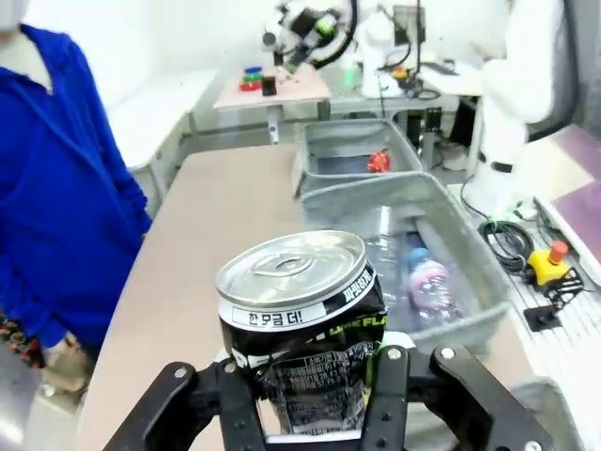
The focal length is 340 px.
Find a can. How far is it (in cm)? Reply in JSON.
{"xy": [303, 310], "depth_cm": 9.7}
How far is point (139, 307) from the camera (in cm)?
48.2
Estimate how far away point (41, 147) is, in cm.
45.5
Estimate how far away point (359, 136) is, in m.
0.819
